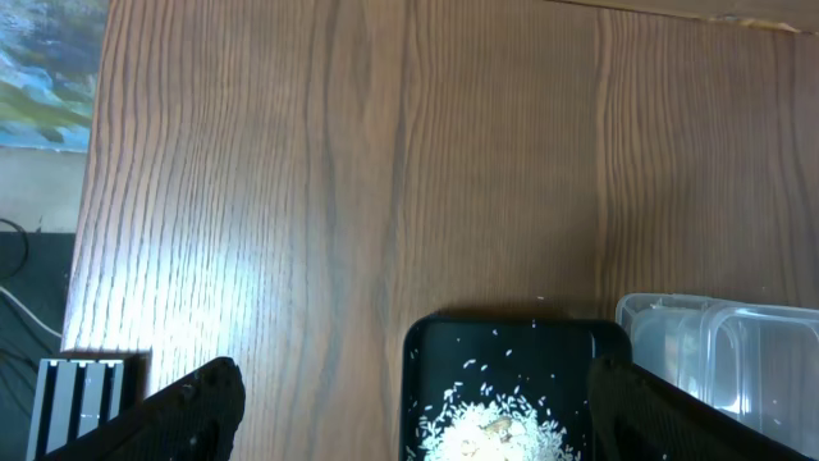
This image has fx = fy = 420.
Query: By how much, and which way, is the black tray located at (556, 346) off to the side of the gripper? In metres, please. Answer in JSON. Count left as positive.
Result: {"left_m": -0.128}
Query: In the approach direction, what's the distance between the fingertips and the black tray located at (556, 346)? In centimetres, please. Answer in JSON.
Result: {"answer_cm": 21.7}
